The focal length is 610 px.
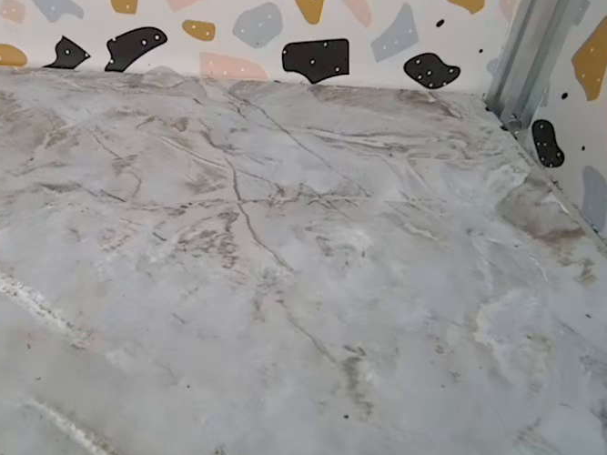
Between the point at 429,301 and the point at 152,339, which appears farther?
the point at 429,301

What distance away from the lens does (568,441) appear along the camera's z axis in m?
0.266

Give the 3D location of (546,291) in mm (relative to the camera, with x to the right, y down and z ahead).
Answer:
(121, 30, 338)

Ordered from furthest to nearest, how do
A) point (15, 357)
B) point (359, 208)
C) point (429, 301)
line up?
1. point (359, 208)
2. point (429, 301)
3. point (15, 357)

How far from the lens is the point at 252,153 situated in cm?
38.8

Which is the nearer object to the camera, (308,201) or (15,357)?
(15,357)

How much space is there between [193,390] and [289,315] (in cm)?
6.2

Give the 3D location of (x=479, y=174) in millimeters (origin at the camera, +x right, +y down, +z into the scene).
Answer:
(109, -33, 418)

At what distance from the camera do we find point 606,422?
0.278 m

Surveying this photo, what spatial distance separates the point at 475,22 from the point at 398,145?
0.161m

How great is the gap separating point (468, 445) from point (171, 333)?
127mm

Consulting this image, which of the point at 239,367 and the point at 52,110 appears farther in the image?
the point at 52,110

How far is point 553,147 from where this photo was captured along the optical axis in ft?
1.737

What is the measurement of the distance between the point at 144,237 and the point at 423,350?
14.4cm

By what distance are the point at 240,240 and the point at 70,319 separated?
0.323 ft

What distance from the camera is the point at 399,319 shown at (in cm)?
30.0

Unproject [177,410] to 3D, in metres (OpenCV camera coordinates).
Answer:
(-0.050, 0.066, 0.235)

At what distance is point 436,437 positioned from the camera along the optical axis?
253 mm

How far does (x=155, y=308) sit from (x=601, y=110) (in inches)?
14.50

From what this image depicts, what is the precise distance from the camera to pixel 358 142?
423 millimetres

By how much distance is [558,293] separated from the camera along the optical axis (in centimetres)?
33.8

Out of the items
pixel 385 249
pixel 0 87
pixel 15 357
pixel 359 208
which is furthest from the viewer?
pixel 0 87

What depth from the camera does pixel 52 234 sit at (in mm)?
295
